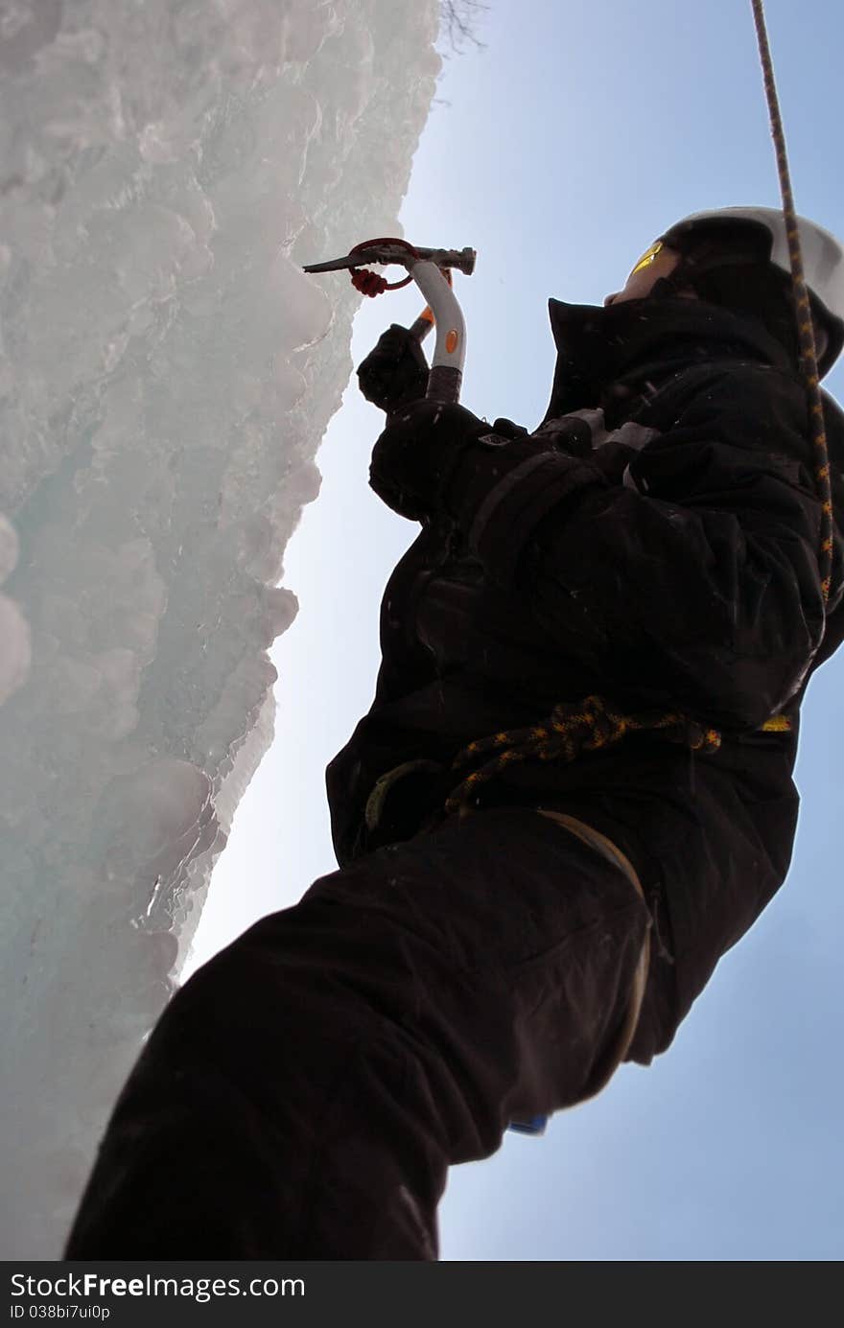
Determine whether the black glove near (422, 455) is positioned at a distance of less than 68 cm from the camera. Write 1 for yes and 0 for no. 0
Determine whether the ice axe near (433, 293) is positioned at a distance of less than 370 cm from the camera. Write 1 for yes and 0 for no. 1
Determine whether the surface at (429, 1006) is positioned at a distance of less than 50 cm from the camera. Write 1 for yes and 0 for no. 0
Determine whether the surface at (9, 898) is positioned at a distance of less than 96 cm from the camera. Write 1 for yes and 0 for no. 0
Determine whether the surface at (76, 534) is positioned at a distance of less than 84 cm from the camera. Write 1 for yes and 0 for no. 0
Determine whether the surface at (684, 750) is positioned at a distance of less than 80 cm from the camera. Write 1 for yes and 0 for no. 0
